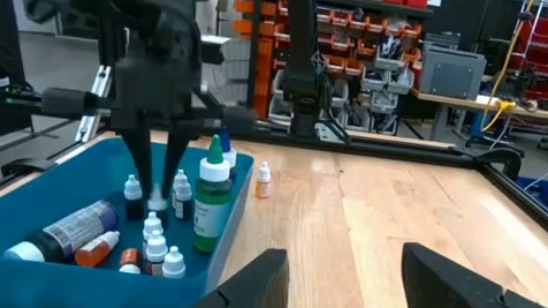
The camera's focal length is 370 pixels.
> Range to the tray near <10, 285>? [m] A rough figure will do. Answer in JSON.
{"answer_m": 0.23}
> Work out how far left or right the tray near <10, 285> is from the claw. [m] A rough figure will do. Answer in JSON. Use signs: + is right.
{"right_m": -0.20}
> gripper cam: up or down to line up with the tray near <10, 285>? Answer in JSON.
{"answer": "down"}
